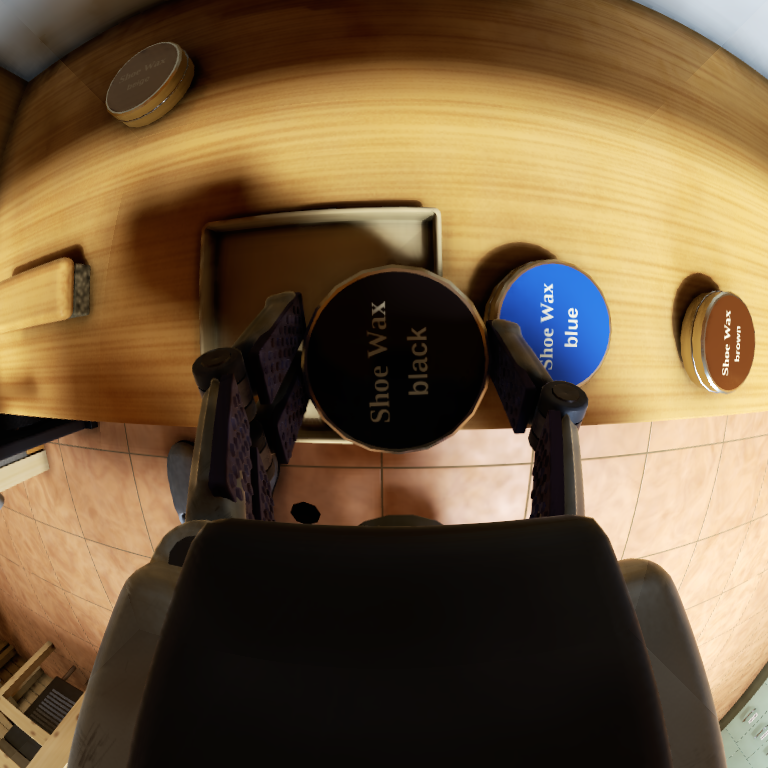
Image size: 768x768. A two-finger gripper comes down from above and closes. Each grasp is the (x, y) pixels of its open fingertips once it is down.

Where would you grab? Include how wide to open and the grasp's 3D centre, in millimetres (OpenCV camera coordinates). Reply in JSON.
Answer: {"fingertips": [[708, 401], [712, 278]], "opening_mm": 90, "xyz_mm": [238, -32, 185]}

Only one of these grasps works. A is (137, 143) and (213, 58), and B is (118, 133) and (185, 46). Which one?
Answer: B

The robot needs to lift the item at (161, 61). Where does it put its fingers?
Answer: [[114, 130], [197, 48]]

